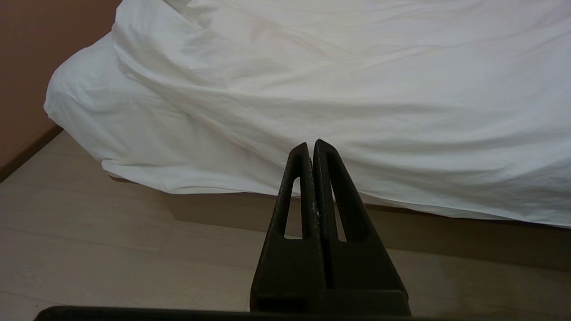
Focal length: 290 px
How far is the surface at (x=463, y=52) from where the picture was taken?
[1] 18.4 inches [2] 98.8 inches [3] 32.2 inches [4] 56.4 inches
1
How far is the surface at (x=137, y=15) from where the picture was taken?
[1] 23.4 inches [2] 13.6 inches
1
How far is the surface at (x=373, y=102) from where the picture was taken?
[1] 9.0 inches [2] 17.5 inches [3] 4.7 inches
2
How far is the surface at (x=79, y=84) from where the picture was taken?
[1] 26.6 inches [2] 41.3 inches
1
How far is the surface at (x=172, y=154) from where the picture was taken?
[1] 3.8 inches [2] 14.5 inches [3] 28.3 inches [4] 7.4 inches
3
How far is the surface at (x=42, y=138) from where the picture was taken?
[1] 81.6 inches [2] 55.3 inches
2
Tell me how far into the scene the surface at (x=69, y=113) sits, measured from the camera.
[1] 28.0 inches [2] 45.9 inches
1
